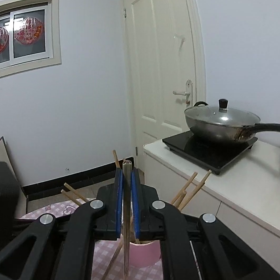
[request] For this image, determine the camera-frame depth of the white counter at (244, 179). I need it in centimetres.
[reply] 41.3
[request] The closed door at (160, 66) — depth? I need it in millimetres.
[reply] 1159
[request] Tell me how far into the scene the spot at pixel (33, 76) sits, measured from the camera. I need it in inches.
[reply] 46.3
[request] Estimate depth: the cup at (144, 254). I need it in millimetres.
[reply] 242
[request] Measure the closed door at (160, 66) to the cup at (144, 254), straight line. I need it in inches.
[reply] 47.5
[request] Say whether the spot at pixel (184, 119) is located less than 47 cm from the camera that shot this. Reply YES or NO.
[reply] NO
